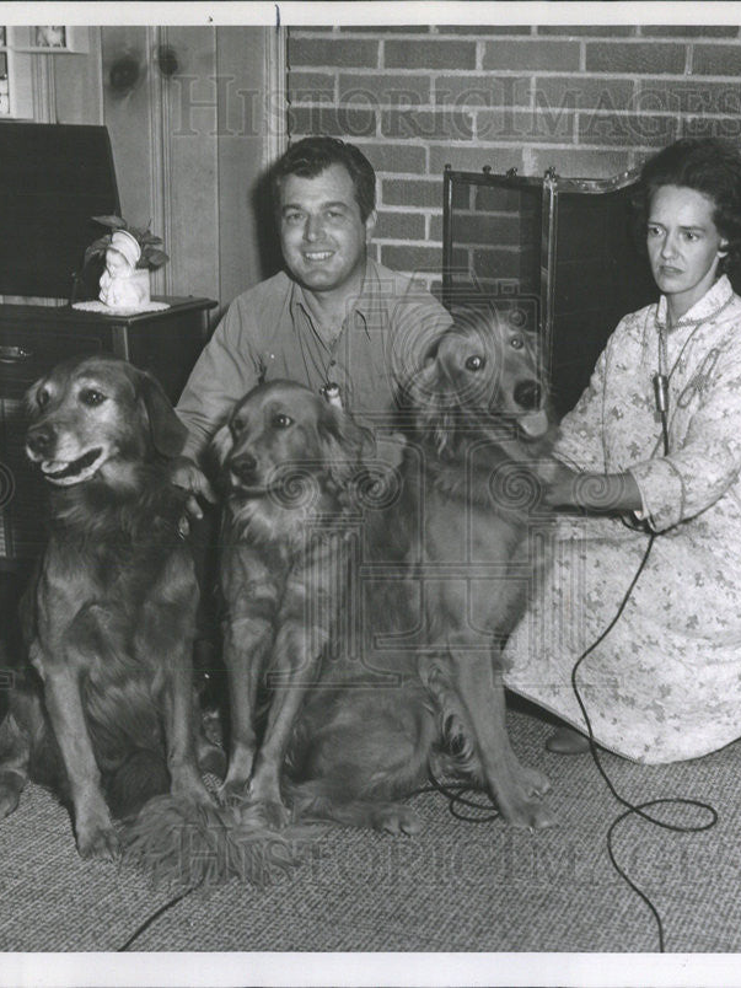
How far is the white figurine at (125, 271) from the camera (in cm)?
260.5
